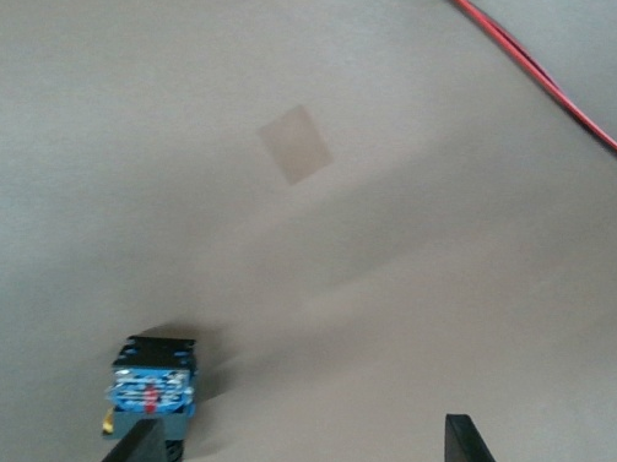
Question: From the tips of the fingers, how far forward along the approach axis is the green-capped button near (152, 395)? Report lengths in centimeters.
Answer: 5.0 cm.

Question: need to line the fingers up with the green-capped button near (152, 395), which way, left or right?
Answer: Left.

